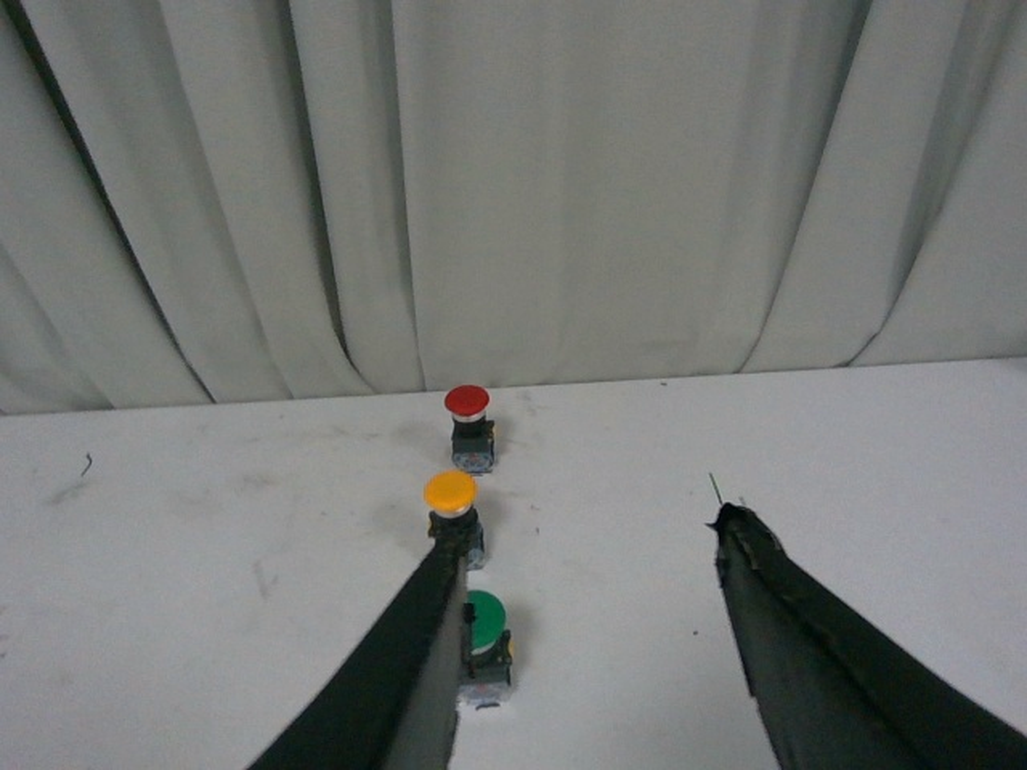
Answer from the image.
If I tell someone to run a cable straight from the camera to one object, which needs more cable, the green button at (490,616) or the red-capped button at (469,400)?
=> the red-capped button
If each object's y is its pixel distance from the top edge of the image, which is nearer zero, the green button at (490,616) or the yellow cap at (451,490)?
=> the yellow cap
